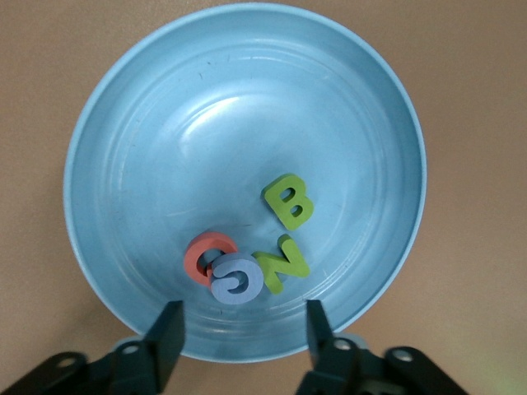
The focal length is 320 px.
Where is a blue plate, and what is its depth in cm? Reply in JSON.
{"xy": [165, 123], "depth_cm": 16.9}
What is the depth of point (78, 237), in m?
0.15
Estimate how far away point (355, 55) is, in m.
0.17
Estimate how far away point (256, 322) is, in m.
0.21
